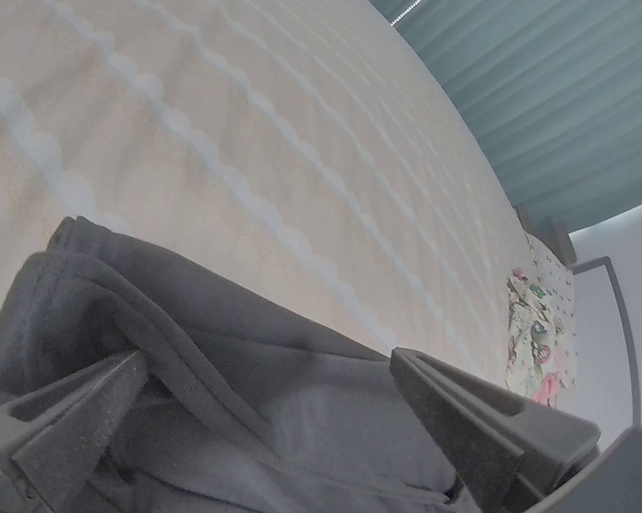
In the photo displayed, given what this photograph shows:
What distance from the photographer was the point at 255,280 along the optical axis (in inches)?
5.93

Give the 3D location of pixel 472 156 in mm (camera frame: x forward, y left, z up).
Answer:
(800, -509, 311)

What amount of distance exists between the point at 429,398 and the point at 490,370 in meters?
0.441

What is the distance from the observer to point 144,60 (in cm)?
12.6

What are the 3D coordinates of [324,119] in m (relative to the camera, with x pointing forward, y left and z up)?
(0.245, -0.007, 0.134)

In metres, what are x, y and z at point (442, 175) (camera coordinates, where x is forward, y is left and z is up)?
(0.461, -0.225, 0.141)

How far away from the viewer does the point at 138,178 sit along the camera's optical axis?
11.4cm

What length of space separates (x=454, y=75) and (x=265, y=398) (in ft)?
5.294

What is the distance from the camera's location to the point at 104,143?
0.336ft

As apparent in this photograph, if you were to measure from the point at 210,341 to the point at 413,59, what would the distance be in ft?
3.434

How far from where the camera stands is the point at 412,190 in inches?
13.38

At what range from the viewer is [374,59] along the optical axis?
1.457 feet

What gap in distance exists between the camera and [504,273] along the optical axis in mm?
620

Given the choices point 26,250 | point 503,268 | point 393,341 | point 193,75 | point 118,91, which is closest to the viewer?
point 26,250

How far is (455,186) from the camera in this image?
0.496 meters

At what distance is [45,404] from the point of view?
0.040 metres

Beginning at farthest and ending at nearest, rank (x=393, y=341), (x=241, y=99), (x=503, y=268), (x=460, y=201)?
(x=503, y=268) > (x=460, y=201) > (x=393, y=341) > (x=241, y=99)

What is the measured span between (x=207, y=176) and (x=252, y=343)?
0.326 feet

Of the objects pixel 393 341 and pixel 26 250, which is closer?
pixel 26 250

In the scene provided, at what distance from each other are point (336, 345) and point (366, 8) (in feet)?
3.351

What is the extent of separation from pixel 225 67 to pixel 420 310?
292 mm

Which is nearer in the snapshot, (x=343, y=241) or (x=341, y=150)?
(x=343, y=241)

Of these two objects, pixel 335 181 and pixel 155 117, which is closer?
pixel 155 117
